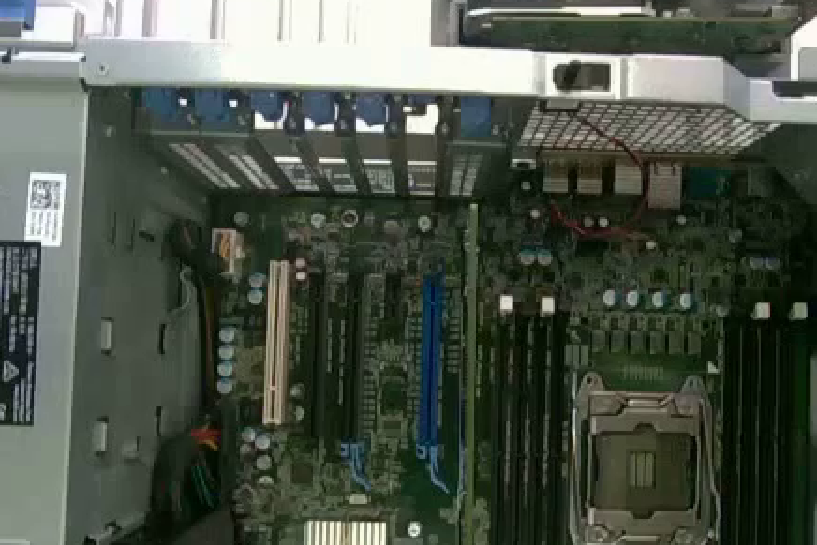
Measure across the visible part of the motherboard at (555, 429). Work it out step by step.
True size ≈ 31.4 cm
Opposite edges: (224, 425), (802, 433)
Apparent size = √((802 - 224)² + (433 - 425)²) = 578 px
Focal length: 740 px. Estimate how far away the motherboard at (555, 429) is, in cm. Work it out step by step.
Distance = focal length · true size / apparent size = 740 · 31.4 / 578 = 40.2 cm
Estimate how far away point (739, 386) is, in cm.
40.3
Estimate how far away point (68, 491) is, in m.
0.253
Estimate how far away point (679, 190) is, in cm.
39.8
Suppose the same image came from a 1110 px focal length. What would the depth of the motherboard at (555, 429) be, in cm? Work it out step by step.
Distance = focal length · true size / apparent size = 1110 · 31.4 / 578 = 60.3 cm
